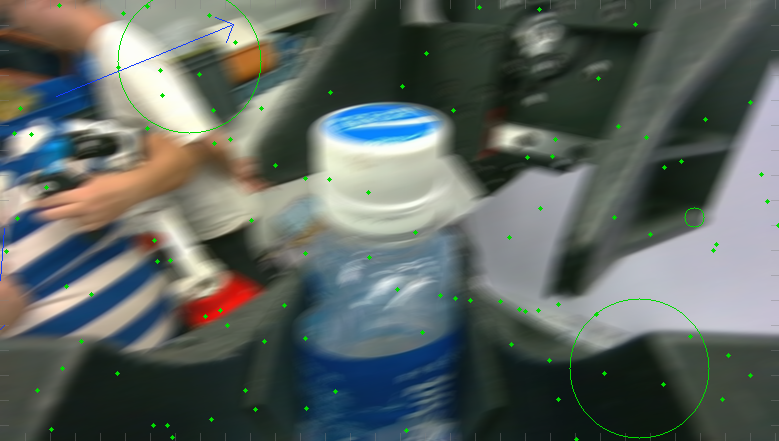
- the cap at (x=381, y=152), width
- 2.8 cm
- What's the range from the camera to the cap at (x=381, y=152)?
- 7.9 cm
